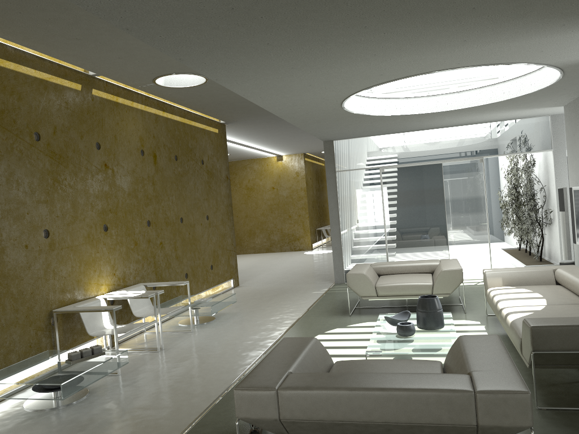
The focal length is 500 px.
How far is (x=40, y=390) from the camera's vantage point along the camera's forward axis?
4.12m

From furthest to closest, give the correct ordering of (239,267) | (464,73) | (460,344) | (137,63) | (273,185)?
1. (273,185)
2. (239,267)
3. (464,73)
4. (137,63)
5. (460,344)

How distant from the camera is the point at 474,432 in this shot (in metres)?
2.43

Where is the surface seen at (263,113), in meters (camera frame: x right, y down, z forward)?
(-0.49, -1.93, 9.39)

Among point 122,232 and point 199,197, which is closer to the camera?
point 122,232

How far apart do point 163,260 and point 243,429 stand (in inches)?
169

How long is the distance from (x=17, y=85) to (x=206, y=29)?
8.94 feet

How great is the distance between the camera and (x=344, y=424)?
2562 mm

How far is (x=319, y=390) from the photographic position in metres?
2.56

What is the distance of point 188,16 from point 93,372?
2.99 m

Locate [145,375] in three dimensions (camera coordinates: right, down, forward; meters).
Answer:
(-1.40, 1.54, 4.87)

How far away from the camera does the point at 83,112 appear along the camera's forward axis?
587 cm

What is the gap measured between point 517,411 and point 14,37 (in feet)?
16.4

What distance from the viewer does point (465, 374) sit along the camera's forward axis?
2602 mm

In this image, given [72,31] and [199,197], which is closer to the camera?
[72,31]

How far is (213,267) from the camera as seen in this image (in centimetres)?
909

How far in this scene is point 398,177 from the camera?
909cm

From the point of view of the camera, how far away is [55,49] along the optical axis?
16.6 feet

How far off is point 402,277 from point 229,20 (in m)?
4.66

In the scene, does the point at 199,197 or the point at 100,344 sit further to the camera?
the point at 199,197

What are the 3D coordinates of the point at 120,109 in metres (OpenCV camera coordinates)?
(-2.23, -1.42, 6.62)

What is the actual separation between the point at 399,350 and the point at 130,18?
330 cm

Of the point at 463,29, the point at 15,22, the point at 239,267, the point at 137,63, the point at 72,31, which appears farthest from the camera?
the point at 239,267
